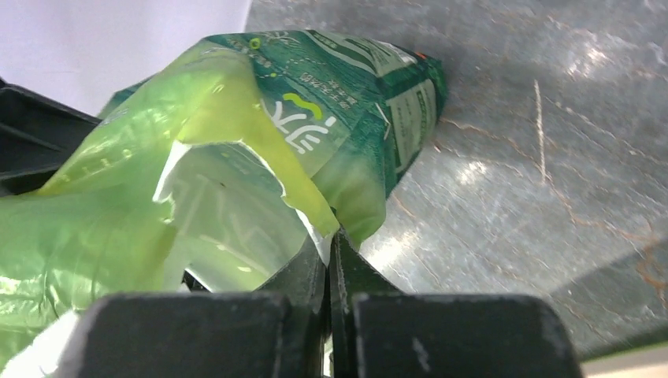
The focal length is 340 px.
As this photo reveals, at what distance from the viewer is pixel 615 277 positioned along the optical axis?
209 mm

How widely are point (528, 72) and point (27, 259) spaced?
271mm

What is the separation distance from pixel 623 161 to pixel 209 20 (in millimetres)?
544

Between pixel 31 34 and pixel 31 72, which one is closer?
pixel 31 34

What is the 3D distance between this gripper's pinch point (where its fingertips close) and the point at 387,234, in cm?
21.0

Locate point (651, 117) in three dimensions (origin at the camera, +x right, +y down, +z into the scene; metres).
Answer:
(0.172, -0.039, 0.182)

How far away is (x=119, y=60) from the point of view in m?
0.49

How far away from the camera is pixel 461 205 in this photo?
279 millimetres

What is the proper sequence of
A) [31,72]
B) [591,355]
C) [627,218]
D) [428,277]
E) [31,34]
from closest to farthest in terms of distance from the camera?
[627,218] → [591,355] → [428,277] → [31,34] → [31,72]

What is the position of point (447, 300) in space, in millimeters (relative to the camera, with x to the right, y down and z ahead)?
(12, 11, 34)

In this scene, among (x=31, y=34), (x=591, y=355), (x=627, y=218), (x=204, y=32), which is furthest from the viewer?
(x=204, y=32)

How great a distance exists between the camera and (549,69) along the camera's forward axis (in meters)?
0.21

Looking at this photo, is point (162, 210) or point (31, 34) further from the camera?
point (31, 34)

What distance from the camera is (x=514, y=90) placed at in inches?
9.04

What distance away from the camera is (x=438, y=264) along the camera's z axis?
0.31m

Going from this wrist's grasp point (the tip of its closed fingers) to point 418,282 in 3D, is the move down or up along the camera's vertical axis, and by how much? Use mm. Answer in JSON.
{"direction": "down", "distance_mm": 73}

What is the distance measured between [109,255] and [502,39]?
254 millimetres

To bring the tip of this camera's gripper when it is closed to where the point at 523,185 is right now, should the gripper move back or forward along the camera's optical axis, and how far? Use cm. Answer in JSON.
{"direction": "forward", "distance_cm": 9.0}

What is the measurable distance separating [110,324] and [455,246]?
290mm

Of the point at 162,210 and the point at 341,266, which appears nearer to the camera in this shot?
the point at 341,266

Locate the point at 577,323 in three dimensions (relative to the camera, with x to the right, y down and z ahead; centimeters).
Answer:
(16.8, 9.2, 23.1)

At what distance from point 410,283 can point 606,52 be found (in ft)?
0.79

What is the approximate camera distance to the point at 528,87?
22.3 centimetres

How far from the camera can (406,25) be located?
0.28 m

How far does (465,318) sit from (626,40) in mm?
229

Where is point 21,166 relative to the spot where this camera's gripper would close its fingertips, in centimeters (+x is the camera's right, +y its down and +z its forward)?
(-15.7, -3.0, 2.3)

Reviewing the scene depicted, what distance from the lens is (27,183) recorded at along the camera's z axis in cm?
17.1
